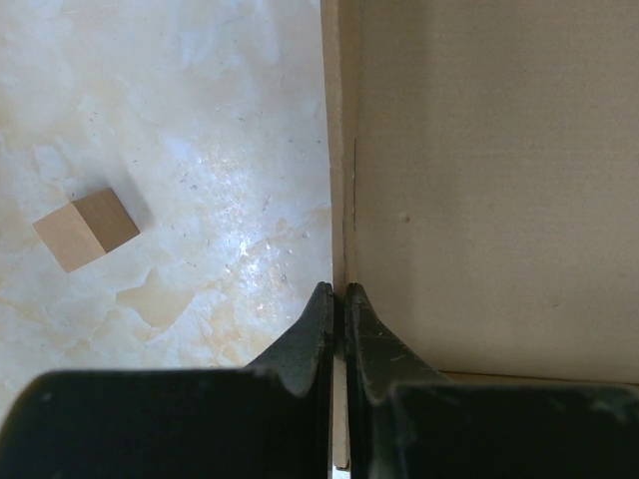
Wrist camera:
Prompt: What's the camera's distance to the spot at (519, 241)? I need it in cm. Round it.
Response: Around 17 cm.

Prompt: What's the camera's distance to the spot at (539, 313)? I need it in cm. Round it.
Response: Around 18 cm.

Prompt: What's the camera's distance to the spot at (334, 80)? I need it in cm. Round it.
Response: Around 16 cm.

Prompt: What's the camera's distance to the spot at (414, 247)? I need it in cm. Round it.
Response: Around 18 cm.

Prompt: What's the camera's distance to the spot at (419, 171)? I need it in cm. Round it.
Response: Around 17 cm.

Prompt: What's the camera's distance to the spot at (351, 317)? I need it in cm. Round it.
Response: Around 11 cm.

